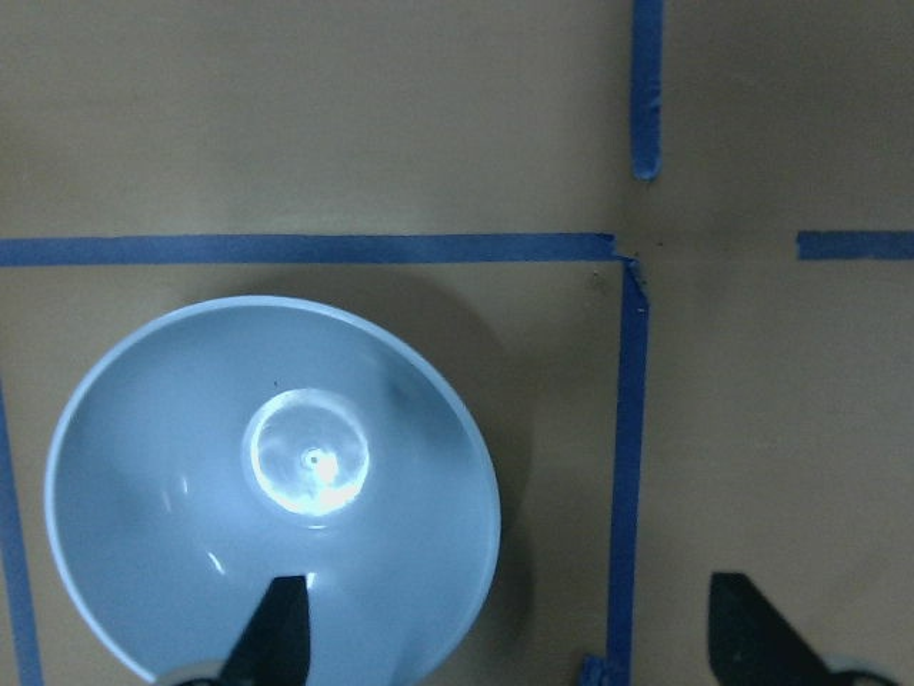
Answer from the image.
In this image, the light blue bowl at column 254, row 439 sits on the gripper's left.
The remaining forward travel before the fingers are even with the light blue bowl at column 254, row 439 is 0.08m.
